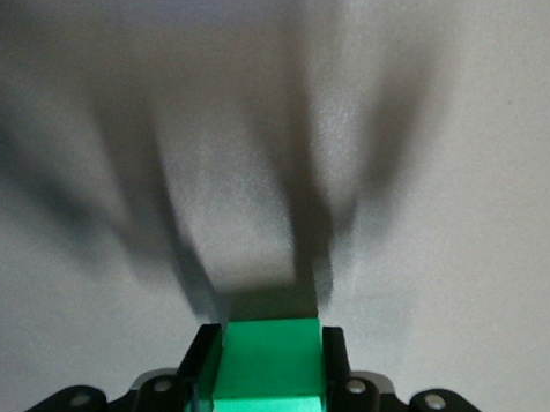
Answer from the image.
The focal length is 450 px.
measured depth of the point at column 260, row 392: 5.1 in
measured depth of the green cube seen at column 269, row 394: 5.1 in
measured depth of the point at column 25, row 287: 6.4 in
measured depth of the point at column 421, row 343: 7.1 in
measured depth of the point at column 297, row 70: 4.6 in
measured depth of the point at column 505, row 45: 4.4 in
